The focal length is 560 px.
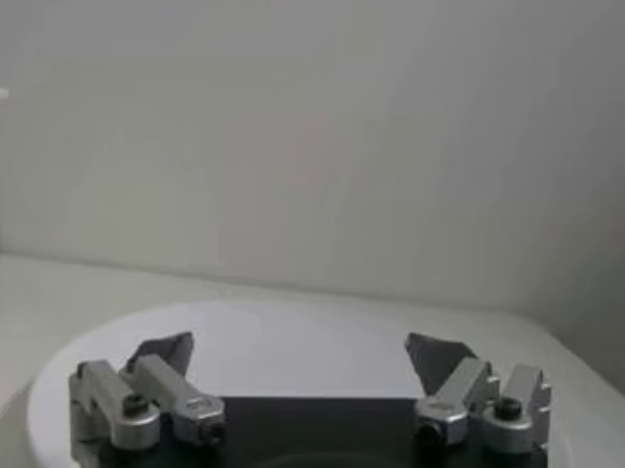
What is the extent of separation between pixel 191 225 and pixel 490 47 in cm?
38.4

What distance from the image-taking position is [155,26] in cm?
59.6

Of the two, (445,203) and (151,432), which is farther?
(445,203)

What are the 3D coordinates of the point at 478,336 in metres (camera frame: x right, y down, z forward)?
(0.167, 0.104, 0.586)

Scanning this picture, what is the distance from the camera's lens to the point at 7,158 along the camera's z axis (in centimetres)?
62.2

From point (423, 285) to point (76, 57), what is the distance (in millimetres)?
472

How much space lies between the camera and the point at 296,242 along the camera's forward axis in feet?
2.142

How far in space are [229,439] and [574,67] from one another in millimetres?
606

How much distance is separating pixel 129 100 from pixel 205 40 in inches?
4.25

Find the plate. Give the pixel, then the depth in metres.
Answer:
(287, 331), 0.490 metres

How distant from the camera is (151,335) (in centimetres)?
41.6

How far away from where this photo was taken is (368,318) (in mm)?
532

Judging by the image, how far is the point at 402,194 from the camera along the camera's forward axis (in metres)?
0.644

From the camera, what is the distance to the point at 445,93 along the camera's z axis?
0.619m

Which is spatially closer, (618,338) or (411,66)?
(411,66)

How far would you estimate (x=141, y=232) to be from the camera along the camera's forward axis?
2.117 feet

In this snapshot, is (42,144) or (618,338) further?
(618,338)

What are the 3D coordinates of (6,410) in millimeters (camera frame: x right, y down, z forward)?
(-190, 109, 338)
